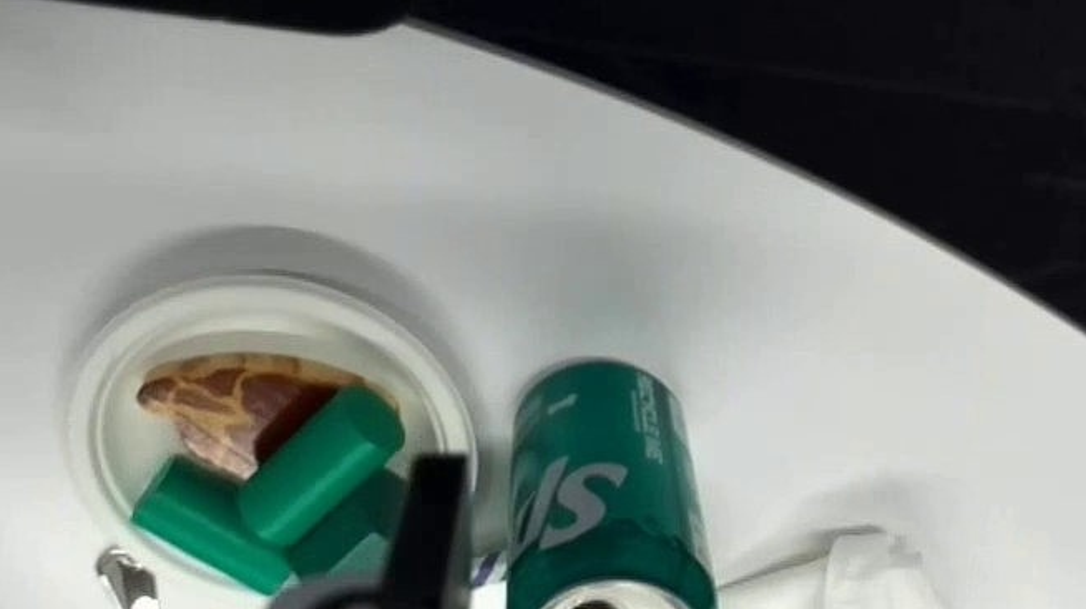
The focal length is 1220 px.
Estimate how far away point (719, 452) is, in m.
0.481
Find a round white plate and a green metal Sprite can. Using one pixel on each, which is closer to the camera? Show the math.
Round white plate: at (269, 314), depth ≈ 43.7 cm
Green metal Sprite can: at (610, 604), depth ≈ 36.0 cm
Comparison: 36.0 < 43.7
Closer to the camera: green metal Sprite can
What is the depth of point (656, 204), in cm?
42.8
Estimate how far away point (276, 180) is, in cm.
41.7
